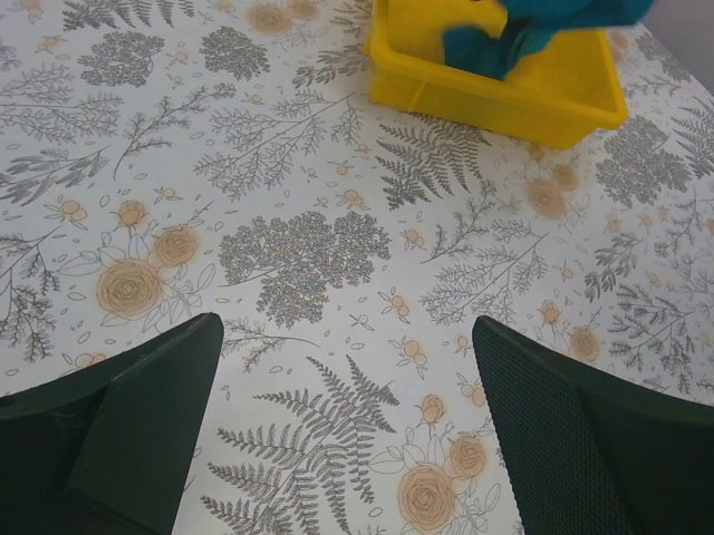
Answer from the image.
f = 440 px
[request] How far away does the spot at (114,71) sit from the point where this was shot (m)?
[reply] about 0.344 metres
[request] Determine the distance from the spot at (23,210) to the spot at (254,333). (Unit: m)
[reply] about 0.173 metres
[request] How far does the spot at (685,279) sit from the spot at (408,394) (m)?
[reply] about 0.323 metres
[request] Which is nearest the camera out of the spot at (254,333) and the spot at (685,279)?
[reply] the spot at (254,333)
[request] How far does the camera sit from the spot at (23,210) (m)?
[reply] about 0.286 metres
